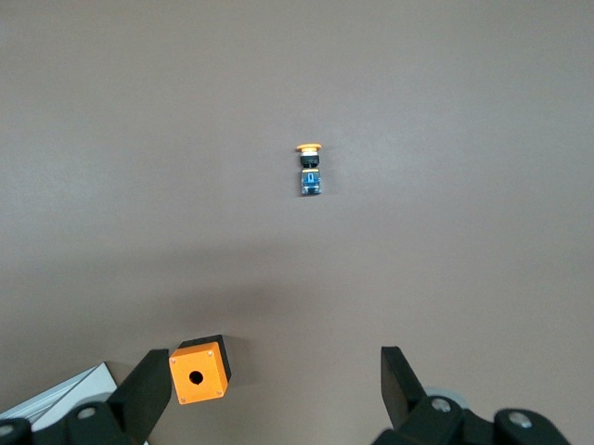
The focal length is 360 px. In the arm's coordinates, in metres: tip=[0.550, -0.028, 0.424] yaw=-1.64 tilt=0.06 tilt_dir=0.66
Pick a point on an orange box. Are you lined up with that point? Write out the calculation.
Orange box: at (199, 363)
Where the gripper would land: (301, 242)
Error right in the image ~ -0.159 m
Error up in the image ~ -0.180 m
Image right, in the arm's axes = (cos(yaw), sin(yaw)) = (cos(-1.64), sin(-1.64)) = (-0.069, -0.998)
Image up, in the arm's axes = (-sin(yaw), cos(yaw)) = (0.998, -0.069)
Move = error right * image right + error up * image up = -0.159 * (-0.069, -0.998) + (-0.180) * (0.998, -0.069) = (-0.169, 0.171) m
New position = tip + move = (0.550, -0.028) + (-0.169, 0.171) = (0.381, 0.143) m
Distance to move = sqrt((-0.169)**2 + 0.171**2) = 0.240 m
Lined up (within 0.02 m)? 0.240 >= 0.02, so no
